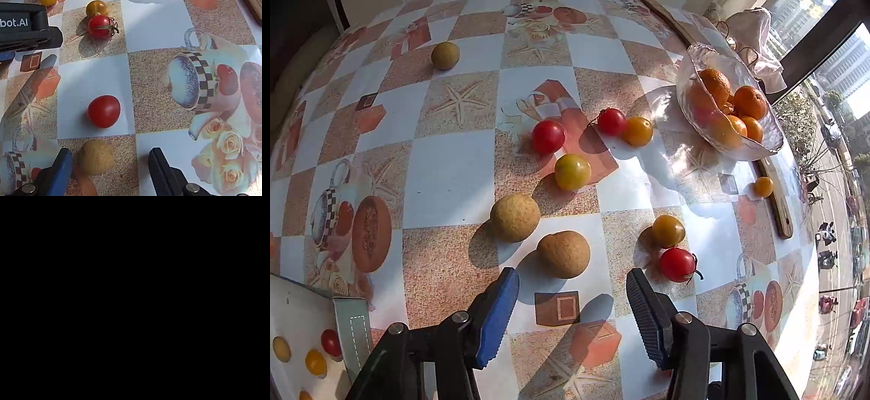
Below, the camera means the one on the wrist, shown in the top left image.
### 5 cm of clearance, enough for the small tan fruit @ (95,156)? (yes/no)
Yes

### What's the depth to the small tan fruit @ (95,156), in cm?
11.5

